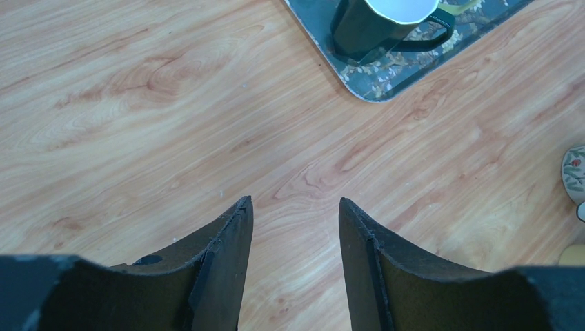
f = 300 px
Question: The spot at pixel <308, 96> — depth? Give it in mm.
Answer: 356

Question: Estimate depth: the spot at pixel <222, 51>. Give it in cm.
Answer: 34.1

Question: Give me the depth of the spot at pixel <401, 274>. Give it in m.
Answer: 0.063

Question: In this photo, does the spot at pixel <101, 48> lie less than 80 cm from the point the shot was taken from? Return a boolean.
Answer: True

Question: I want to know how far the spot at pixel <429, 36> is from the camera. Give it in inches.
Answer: 15.8

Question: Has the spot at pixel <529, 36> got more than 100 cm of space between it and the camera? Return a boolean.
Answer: False

